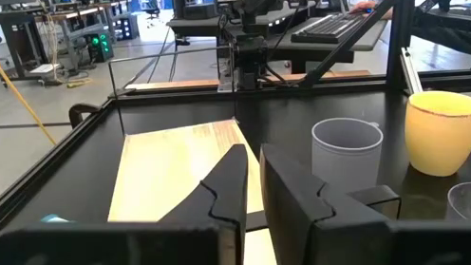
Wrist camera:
Q1. left shift needed to align gripper with the orange mug @ (x=430, y=141)?
A1. no

Q2. The orange mug @ (x=430, y=141): how far in front of the fingers, along the direction the hand points? Use a full sentence.
A2. The along-axis distance from the fingertips to the orange mug @ (x=430, y=141) works out to 10.9 inches.

